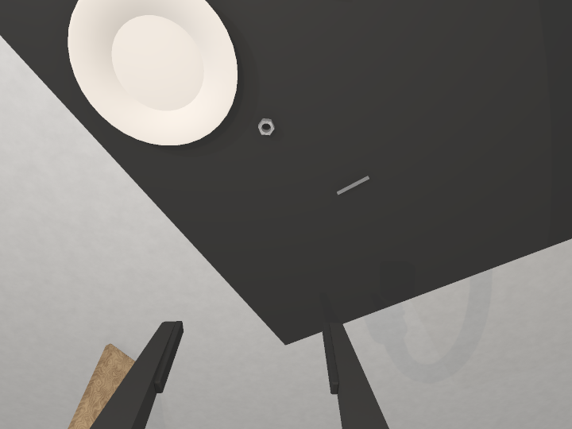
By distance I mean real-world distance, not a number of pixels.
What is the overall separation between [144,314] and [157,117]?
1698 mm

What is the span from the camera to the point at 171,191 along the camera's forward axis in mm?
452

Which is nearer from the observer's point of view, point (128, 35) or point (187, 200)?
point (128, 35)

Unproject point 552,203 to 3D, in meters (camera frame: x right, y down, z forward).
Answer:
(0.357, -0.014, 0.476)

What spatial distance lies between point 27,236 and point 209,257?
1454 mm

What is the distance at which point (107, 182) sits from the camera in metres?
1.414

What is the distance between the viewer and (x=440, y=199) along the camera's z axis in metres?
0.468

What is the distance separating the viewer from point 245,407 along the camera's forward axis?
2.380 meters

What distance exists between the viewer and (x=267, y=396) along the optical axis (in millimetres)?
2311

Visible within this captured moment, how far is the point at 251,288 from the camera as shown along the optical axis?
21.70 inches

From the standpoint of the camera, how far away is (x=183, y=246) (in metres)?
1.605

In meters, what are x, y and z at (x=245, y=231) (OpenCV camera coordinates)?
(-0.055, 0.024, 0.490)

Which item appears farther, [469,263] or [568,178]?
[469,263]

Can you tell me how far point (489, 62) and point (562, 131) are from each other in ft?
0.443

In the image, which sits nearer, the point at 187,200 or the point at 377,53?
the point at 377,53

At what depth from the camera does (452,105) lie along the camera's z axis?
39.8 cm

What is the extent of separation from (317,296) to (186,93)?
13.99 inches
